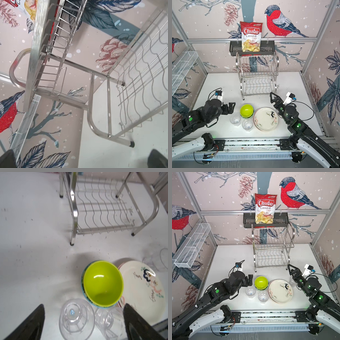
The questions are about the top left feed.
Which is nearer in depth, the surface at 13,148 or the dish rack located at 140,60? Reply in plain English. Between the surface at 13,148 and the dish rack located at 140,60, the one more in the foreground is the dish rack located at 140,60.
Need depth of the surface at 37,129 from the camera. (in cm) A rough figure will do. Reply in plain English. The surface at 37,129 appears at a camera distance of 83 cm.
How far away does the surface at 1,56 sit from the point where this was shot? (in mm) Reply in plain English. The distance from the camera to the surface at 1,56 is 790 mm.
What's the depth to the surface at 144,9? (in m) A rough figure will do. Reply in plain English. The surface at 144,9 is at a depth of 0.52 m.
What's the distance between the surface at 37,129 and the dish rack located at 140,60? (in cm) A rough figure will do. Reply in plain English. The distance from the surface at 37,129 to the dish rack located at 140,60 is 69 cm.
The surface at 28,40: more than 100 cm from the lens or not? no
